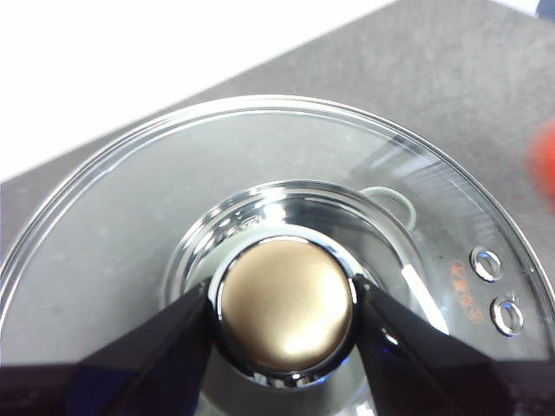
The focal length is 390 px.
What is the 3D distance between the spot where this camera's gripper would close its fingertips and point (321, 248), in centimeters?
2.5

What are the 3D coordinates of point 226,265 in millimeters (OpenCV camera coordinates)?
(-17, 17, 114)

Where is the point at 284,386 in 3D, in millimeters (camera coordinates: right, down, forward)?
(0, 46, 102)

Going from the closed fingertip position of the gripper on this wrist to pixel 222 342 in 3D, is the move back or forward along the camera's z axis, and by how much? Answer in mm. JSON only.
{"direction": "back", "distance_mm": 25}

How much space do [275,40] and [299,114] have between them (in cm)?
70.9

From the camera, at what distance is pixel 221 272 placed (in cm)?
11.4

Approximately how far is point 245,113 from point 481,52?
2.591ft

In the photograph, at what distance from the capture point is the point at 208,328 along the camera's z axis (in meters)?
0.115

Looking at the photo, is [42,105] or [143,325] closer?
[143,325]

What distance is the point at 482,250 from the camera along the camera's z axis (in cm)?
17.4

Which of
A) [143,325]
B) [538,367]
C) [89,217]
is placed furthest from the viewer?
[89,217]

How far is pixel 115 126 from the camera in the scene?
2.342 ft

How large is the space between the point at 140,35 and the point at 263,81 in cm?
24.5

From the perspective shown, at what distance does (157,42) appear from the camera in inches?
26.29

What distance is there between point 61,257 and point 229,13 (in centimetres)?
67.0

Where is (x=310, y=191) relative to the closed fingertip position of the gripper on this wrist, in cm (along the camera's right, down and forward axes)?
(1.3, -3.5, 5.3)

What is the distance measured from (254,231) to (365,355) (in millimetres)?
48

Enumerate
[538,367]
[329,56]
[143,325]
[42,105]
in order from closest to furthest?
[538,367] < [143,325] < [42,105] < [329,56]

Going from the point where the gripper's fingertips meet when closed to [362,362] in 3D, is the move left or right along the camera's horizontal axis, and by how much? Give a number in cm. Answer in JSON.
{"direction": "right", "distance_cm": 2.3}

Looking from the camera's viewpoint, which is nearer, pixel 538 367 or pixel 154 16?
pixel 538 367

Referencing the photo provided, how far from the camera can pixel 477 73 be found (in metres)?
0.757

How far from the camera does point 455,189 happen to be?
18.3 centimetres

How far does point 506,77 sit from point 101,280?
80.4 cm

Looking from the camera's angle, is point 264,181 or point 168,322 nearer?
point 168,322

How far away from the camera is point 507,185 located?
1.915ft

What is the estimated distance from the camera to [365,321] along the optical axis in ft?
0.359

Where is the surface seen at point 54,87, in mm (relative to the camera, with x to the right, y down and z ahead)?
(-351, -185, 605)
